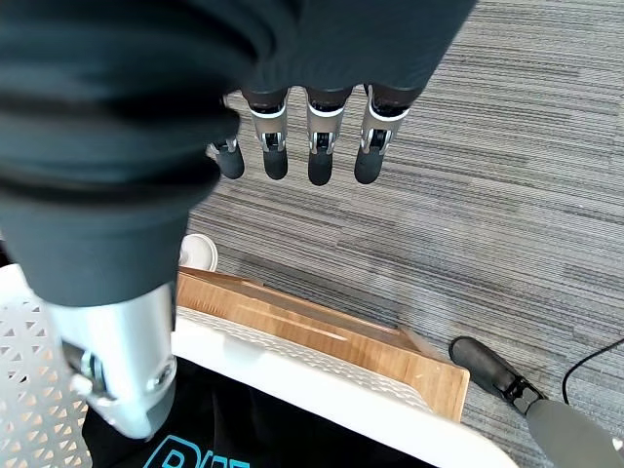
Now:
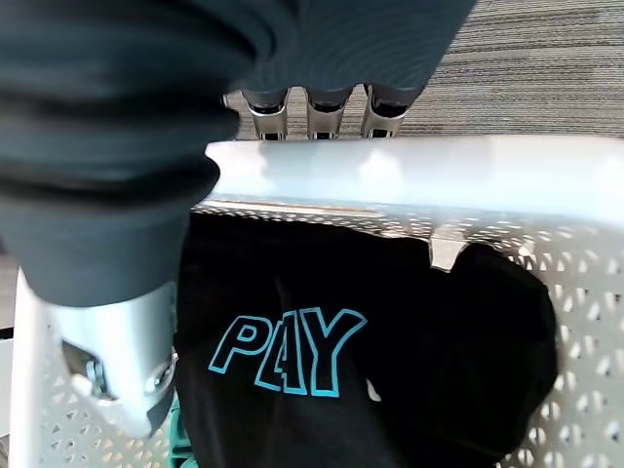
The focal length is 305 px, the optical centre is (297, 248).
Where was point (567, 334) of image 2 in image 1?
out of view
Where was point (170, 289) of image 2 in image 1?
on the gripper
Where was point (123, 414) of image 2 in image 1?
on the gripper
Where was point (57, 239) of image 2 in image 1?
on the gripper
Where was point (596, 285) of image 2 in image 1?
out of view
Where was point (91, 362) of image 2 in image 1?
on the gripper
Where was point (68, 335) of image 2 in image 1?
on the gripper
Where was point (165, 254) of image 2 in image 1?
on the gripper
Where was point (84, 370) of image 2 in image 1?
on the gripper
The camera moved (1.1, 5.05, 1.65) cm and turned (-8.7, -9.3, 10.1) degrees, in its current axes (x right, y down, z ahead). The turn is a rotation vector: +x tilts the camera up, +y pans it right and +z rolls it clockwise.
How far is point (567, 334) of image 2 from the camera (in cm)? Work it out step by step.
In image 1: out of view, so can't triangulate
Depth by eye ~ 11.9 cm
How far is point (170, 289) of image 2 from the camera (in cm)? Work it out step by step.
In image 1: it moves with the camera, so can't triangulate
Depth by eye ~ 7.2 cm
